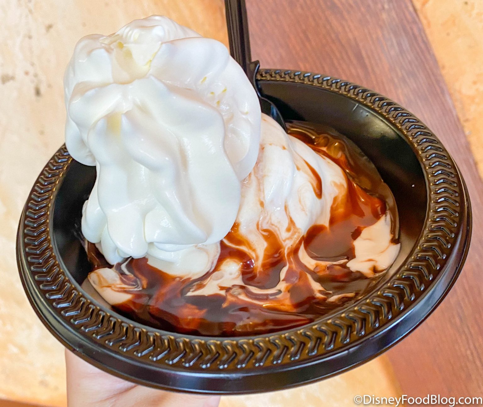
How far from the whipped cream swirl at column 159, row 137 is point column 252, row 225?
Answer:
5.7 centimetres
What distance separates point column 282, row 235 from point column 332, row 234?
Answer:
2.4 centimetres
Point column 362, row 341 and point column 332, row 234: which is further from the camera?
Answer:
point column 332, row 234
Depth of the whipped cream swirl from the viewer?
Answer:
23.9 centimetres
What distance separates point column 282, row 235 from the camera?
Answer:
27.2 centimetres
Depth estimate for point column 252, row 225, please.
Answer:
26.9 centimetres
